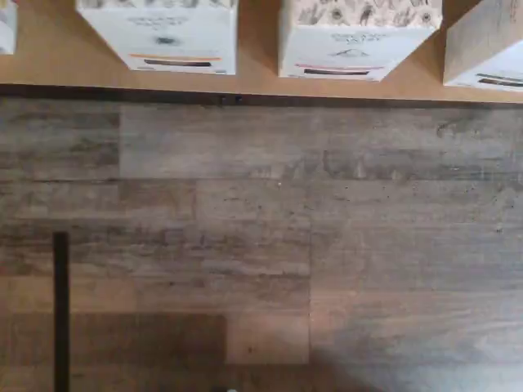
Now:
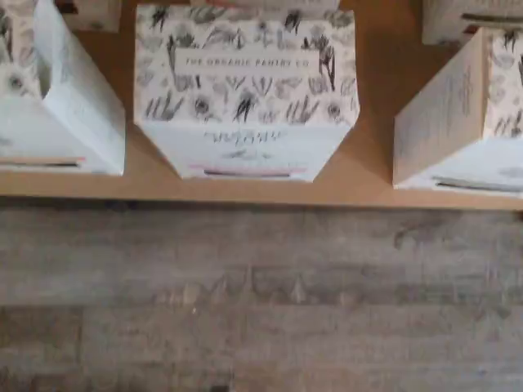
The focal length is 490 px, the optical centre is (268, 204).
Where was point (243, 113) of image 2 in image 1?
[364, 19]
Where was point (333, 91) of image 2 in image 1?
[426, 4]
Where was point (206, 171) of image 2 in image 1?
[306, 69]
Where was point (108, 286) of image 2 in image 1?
[214, 164]
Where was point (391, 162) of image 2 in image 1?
[442, 65]
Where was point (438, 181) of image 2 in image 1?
[480, 78]
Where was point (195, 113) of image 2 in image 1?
[332, 19]
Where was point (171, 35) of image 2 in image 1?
out of view
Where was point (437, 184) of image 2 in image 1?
[479, 81]
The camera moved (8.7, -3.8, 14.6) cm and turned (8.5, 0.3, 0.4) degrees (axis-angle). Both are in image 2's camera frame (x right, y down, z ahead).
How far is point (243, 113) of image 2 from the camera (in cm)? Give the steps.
In image 1: (364, 19)
Lens distortion: small
Without the rotation = (364, 19) rotated by (-8.5, -0.3, -0.4) degrees = (356, 98)
Parallax in x = 356 - 243 = 113 px
Pixels from centre = 356 - 268 = 88 px
Depth = (focal length * move right - pixels from centre * move ahead) / parallax = (490 * 8.7 - 88 * 14.6) / 113 = (4263 - 1284.8) / 113 = 2978.2 / 113 = 26.4 cm
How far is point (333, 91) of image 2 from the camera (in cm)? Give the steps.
In image 1: (426, 4)
Lens distortion: small
Without the rotation = (426, 4) rotated by (-8.5, -0.3, -0.4) degrees = (415, 84)
Parallax in x = 415 - 333 = 82 px
Pixels from centre = 415 - 268 = 147 px
Depth = (focal length * move right - pixels from centre * move ahead) / parallax = (490 * 8.7 - 147 * 14.6) / 82 = (4263 - 2146.2) / 82 = 2116.8 / 82 = 25.8 cm
